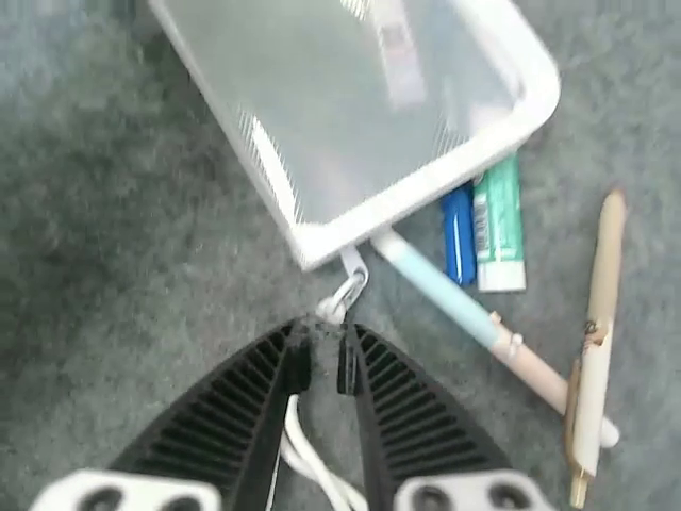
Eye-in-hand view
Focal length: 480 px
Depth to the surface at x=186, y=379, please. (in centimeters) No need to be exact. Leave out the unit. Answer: 20
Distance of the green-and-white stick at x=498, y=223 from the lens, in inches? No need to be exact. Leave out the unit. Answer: 8
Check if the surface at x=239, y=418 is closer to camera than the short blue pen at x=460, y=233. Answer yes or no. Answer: yes
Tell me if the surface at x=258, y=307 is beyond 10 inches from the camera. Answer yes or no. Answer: no
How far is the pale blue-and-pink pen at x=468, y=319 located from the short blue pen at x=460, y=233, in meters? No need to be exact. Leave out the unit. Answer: 0.04
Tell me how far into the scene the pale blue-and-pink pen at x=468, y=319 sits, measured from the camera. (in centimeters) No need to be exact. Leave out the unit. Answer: 20
